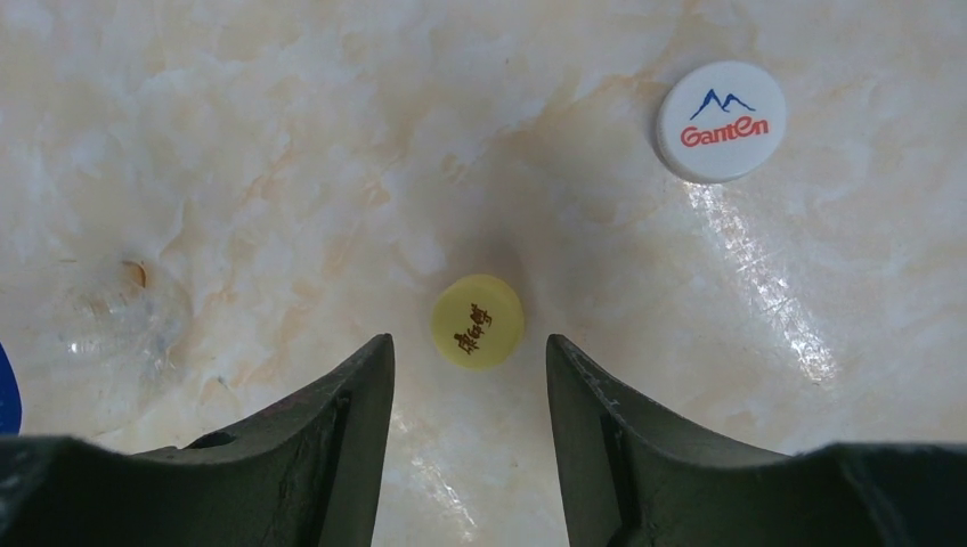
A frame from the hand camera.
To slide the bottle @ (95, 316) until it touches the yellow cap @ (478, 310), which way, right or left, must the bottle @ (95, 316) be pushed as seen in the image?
right
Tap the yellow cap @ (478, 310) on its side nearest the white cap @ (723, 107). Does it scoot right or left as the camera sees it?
left
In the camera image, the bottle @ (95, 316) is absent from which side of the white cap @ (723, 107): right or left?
right
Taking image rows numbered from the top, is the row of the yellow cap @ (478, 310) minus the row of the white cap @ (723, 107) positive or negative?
positive
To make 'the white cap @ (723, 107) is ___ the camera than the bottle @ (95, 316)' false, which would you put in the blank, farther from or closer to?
farther from
